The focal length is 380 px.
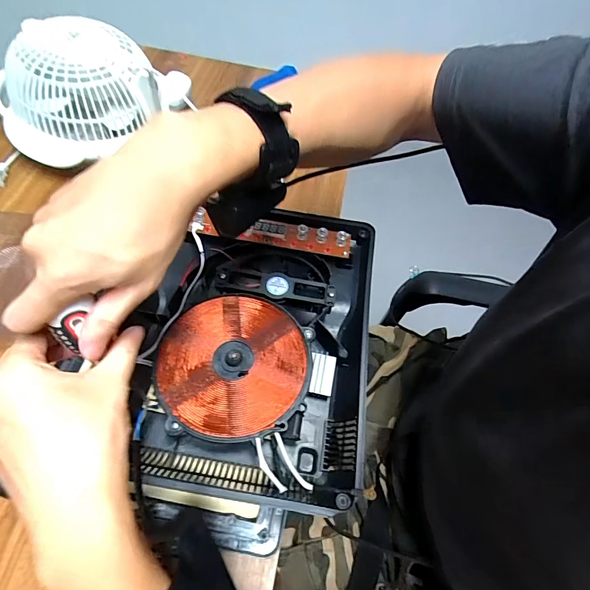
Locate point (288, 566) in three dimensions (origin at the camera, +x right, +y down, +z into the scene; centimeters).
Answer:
(-0.8, 33.9, 47.3)

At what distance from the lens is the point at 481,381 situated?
350 millimetres

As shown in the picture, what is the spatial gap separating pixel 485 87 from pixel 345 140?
0.361 feet

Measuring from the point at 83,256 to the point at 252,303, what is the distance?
0.23 meters

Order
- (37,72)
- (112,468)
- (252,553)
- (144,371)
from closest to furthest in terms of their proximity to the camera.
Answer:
(112,468) → (252,553) → (144,371) → (37,72)

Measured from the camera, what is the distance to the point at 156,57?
2.650 ft

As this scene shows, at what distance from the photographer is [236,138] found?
24.6cm

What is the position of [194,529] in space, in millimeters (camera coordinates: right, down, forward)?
(-66, 154, 249)

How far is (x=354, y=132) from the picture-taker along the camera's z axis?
0.980ft

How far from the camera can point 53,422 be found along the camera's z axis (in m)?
0.21

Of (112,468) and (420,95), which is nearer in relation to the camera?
(112,468)

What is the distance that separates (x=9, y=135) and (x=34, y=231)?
0.49 meters

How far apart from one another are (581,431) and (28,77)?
717mm

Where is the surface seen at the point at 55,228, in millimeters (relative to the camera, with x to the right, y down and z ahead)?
(-135, -37, 213)

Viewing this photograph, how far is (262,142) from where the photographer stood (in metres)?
0.25

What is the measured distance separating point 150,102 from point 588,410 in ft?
2.11

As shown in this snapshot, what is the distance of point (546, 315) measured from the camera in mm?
276

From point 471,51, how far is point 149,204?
28.1cm

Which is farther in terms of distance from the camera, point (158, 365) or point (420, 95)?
point (158, 365)

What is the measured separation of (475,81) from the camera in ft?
0.96

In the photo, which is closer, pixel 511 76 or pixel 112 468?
pixel 112 468

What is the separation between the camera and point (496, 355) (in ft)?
1.09

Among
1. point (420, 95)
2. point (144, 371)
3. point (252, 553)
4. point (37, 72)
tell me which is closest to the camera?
point (420, 95)
